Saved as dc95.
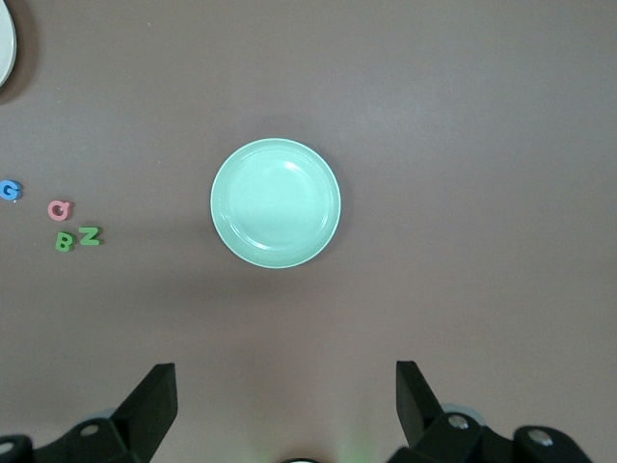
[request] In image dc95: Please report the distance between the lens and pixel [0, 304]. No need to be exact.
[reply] 636 millimetres.
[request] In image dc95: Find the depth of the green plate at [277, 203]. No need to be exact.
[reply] 588 millimetres.
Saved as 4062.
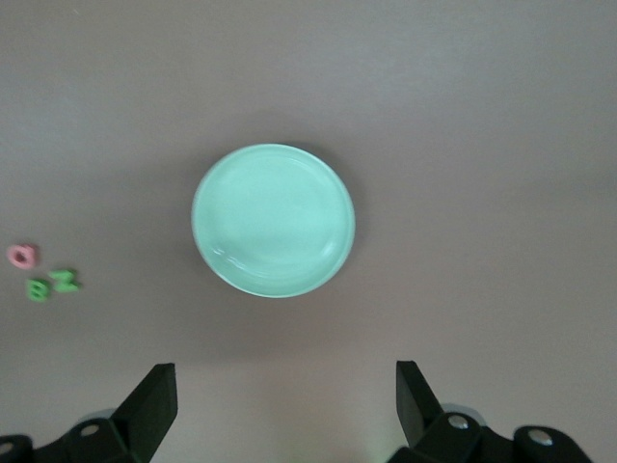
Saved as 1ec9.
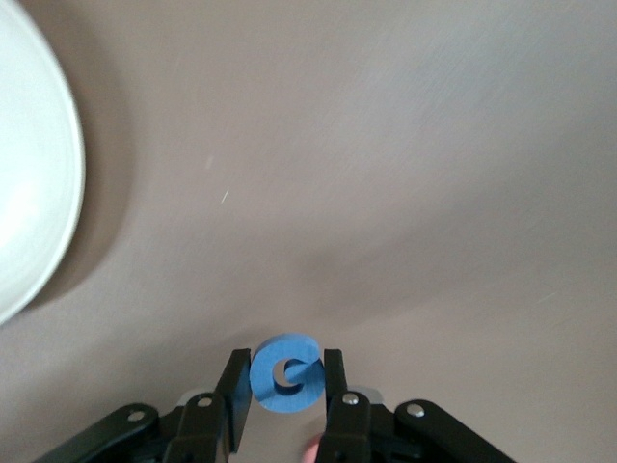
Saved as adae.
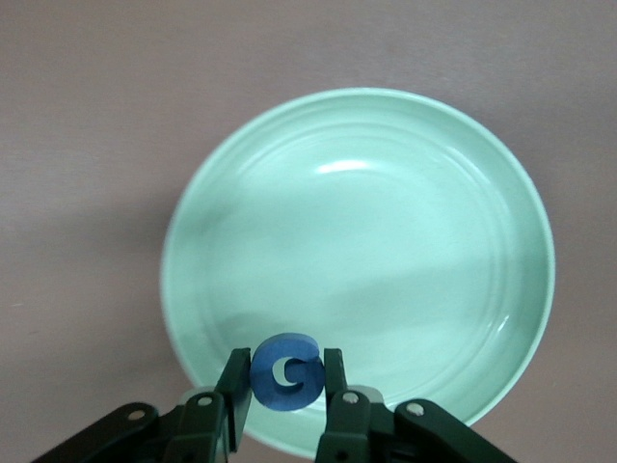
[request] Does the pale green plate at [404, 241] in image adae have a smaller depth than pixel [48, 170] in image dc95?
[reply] Yep.
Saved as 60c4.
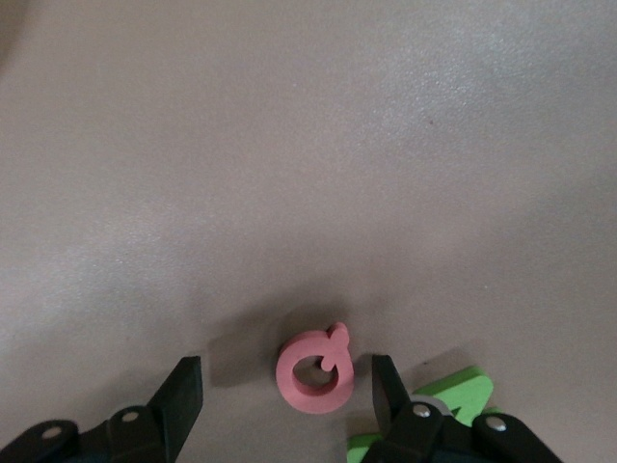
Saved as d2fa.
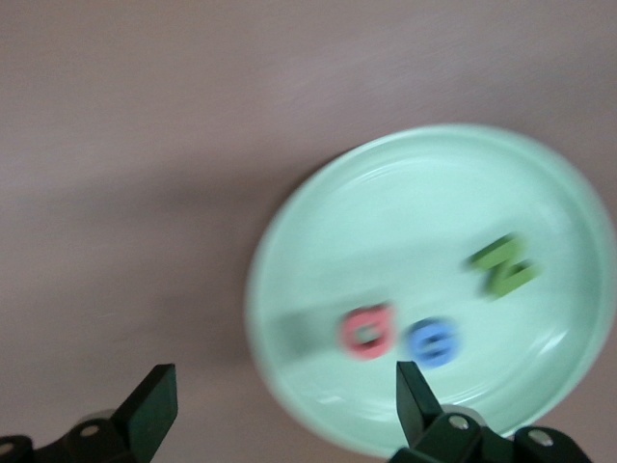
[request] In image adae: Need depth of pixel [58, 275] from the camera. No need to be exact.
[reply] 213 millimetres.
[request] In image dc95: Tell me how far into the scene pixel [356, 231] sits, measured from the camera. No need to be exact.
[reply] 597 millimetres.
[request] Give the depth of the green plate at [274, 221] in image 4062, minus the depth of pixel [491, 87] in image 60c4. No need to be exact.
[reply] 340 millimetres.
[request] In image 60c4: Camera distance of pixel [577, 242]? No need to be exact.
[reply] 147 millimetres.
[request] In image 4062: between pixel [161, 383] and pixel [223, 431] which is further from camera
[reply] Pixel [223, 431].
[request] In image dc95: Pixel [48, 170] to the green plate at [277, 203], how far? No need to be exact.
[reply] 369 millimetres.
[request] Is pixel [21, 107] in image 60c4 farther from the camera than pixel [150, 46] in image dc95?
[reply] Nope.
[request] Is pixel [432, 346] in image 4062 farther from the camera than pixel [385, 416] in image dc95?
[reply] Nope.
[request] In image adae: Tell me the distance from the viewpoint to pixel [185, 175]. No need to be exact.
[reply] 203 millimetres.
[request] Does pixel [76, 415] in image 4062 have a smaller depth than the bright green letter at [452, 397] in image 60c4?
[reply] Nope.
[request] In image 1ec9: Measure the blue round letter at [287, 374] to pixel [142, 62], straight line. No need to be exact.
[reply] 173 millimetres.
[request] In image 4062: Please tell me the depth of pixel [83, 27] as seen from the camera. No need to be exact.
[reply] 420 millimetres.
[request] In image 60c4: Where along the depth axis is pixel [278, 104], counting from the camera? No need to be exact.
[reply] 148 millimetres.
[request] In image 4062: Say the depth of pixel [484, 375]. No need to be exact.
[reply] 554 millimetres.
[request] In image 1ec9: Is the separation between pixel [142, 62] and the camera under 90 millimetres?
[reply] Nope.
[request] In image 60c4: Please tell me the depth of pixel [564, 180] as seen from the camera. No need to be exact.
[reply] 144 millimetres.
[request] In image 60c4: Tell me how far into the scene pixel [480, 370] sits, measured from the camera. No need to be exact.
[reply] 152 millimetres.
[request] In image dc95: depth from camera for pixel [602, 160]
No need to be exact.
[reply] 567 millimetres.
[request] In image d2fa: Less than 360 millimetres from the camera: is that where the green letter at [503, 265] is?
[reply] Yep.
